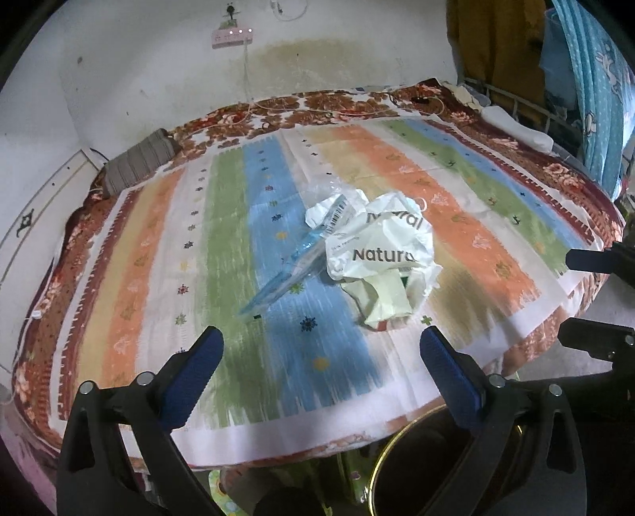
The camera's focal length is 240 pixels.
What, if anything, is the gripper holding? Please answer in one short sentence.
The gripper is not holding anything.
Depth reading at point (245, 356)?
284 mm
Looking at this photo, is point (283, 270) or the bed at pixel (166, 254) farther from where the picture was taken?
the bed at pixel (166, 254)
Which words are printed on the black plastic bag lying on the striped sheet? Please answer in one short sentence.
The bag is white rather than black, and it is printed with the words "punjab naturals".
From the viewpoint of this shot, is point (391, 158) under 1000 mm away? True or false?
true
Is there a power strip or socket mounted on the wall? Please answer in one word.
Yes
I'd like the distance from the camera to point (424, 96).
910 mm
